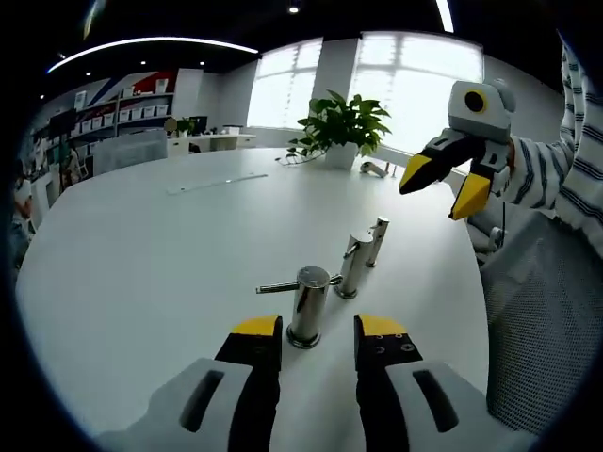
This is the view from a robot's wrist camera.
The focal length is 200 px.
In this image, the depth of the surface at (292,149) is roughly 735 mm.
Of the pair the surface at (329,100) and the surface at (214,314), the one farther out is the surface at (329,100).
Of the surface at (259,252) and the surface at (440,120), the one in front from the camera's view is the surface at (259,252).
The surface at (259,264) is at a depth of 211 mm.
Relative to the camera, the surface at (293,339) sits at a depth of 131 mm.
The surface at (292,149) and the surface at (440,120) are 2088 mm apart.
